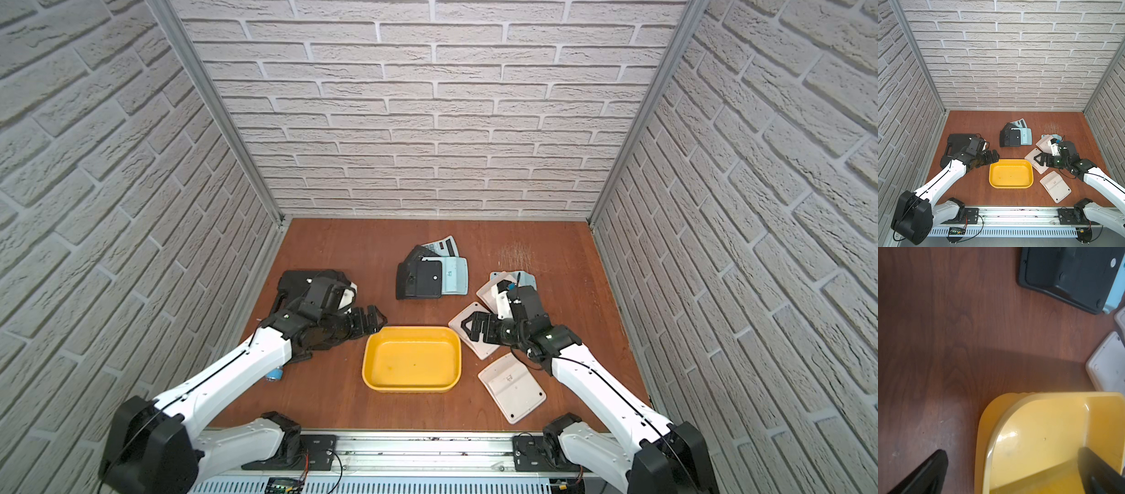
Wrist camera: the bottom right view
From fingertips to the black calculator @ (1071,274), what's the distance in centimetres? 19.7
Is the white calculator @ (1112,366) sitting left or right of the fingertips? right
